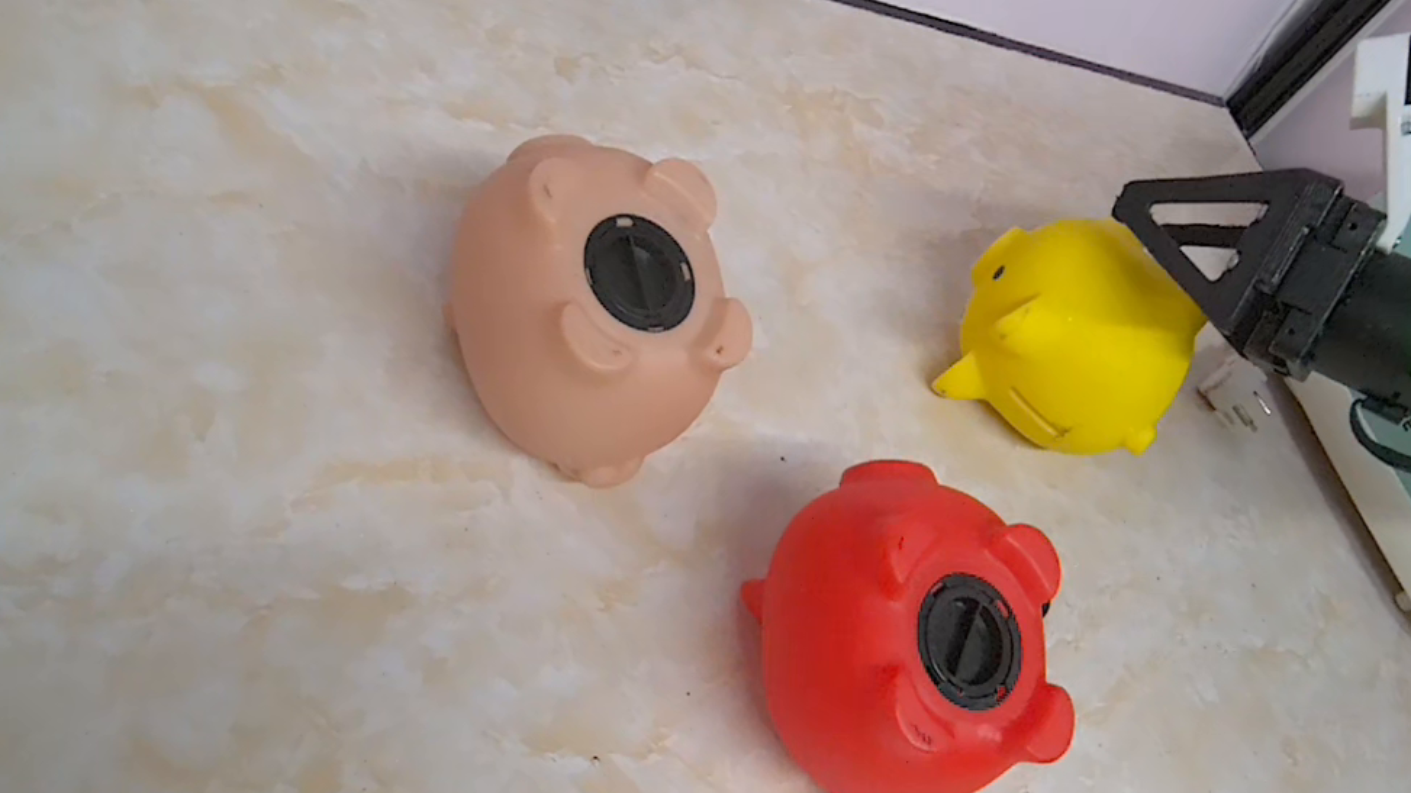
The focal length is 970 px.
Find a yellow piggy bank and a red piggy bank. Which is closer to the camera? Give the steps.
Yellow piggy bank: pixel (1085, 322), depth ≈ 45.0 cm
Red piggy bank: pixel (902, 599), depth ≈ 32.0 cm
Comparison: 32.0 < 45.0
Closer to the camera: red piggy bank
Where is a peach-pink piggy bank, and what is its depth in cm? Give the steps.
Position in the image: (602, 328)
Edges: (458, 345), (720, 269)
Size in pixels = √((720 − 458)² + (345 − 269)²) = 273 px
Physical size ≈ 10.1 cm
Distance = focal length × physical size ÷ size in pixels = 970 × 10.1 ÷ 273 = 35.9 cm
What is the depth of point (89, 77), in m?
0.405
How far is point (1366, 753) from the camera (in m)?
0.521
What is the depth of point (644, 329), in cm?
34.0
